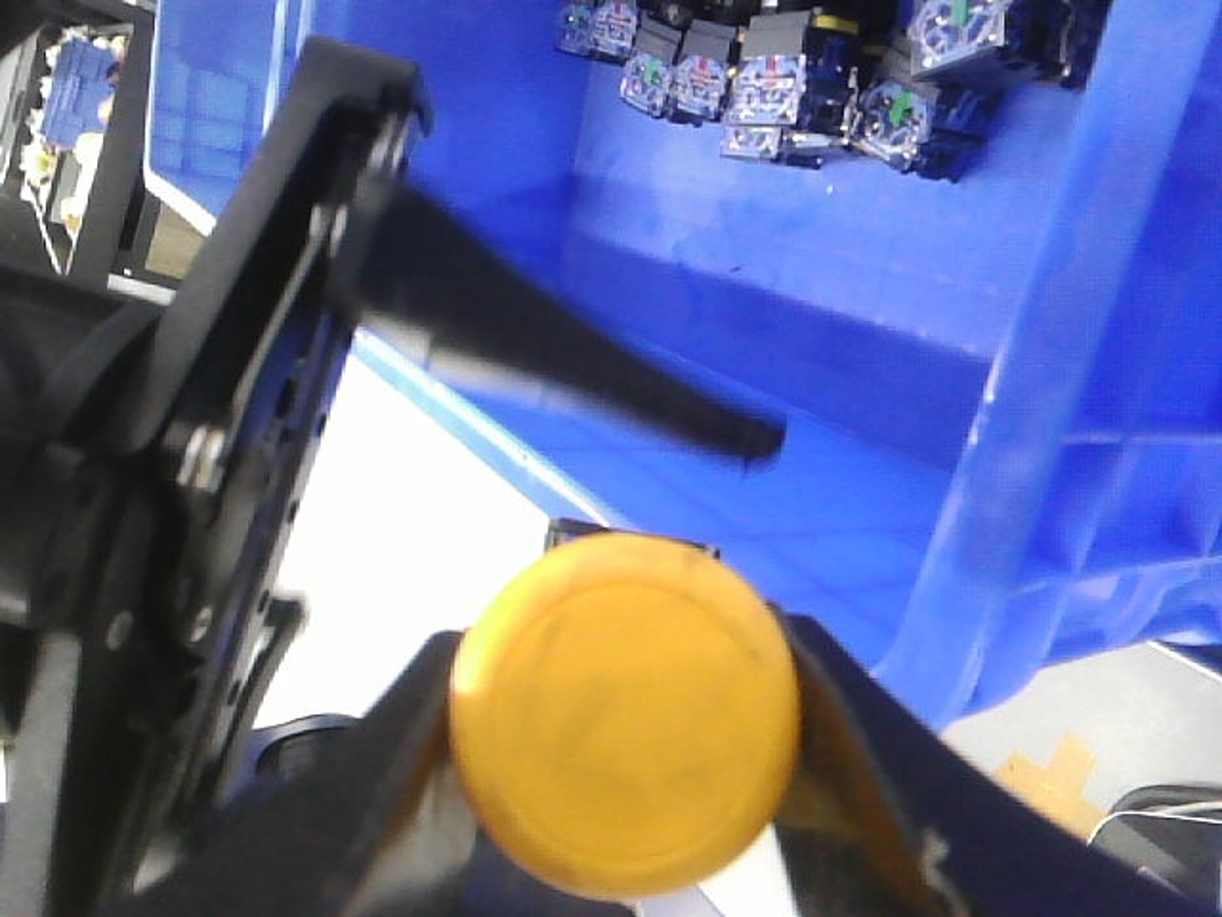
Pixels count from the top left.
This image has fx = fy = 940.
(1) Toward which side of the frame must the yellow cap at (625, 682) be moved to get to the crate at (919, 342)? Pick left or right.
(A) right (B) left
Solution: (A)
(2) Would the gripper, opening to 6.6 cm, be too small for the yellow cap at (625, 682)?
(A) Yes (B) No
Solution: (B)
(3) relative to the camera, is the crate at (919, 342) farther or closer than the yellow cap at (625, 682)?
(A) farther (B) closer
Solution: (A)
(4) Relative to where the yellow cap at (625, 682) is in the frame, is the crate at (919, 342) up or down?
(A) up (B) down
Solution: (A)
